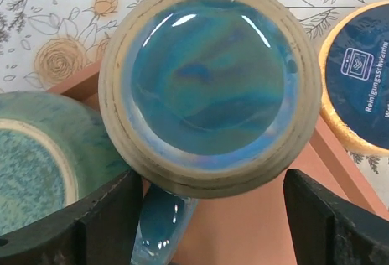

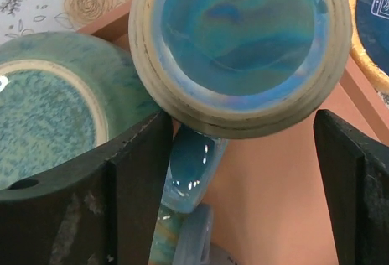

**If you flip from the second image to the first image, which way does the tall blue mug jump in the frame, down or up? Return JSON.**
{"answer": "down"}

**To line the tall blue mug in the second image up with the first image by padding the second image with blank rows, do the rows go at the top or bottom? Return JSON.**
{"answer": "top"}

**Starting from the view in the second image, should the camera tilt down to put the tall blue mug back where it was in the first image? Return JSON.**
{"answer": "no"}

